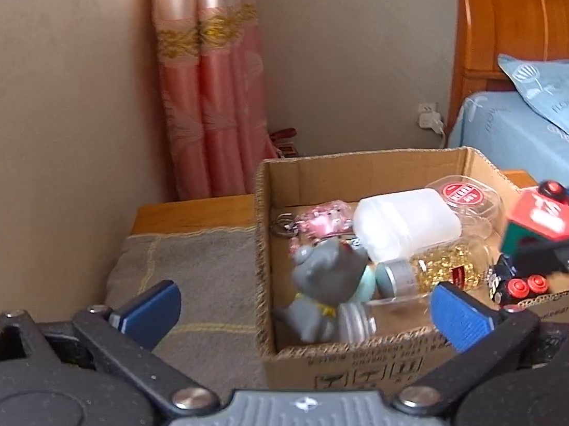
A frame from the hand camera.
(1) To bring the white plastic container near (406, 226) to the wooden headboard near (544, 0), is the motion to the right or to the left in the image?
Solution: right
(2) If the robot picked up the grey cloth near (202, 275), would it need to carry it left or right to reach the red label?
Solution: right
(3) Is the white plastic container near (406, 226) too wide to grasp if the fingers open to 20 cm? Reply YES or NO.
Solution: NO
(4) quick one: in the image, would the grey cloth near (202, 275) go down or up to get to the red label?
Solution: up
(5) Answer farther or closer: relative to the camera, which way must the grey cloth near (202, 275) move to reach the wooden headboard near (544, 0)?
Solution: farther
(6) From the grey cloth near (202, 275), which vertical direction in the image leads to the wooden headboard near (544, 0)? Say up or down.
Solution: up
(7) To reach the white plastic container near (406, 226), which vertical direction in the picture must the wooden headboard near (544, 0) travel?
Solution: down
